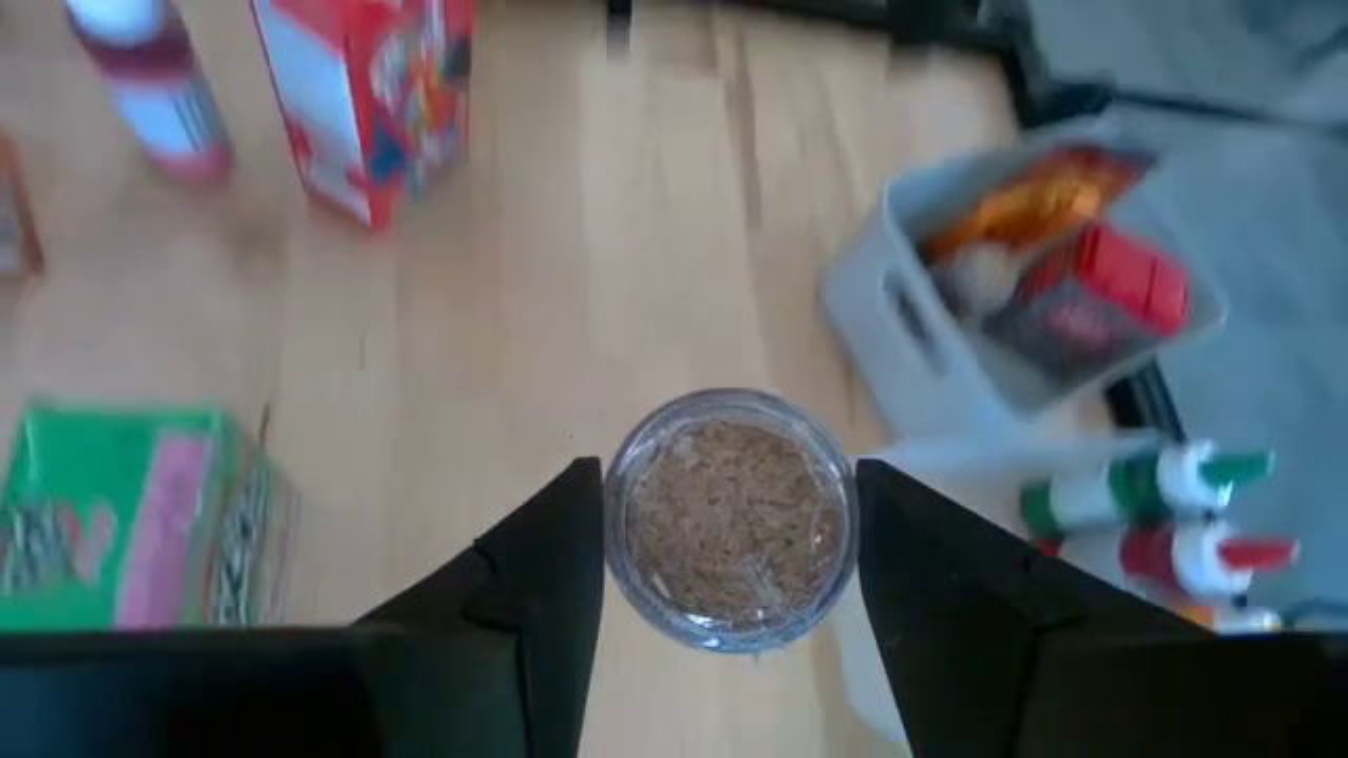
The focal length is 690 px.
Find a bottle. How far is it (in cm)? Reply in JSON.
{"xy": [133, 38], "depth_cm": 24.2}
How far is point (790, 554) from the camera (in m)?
0.099
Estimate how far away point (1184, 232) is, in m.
1.918
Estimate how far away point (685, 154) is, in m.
0.405
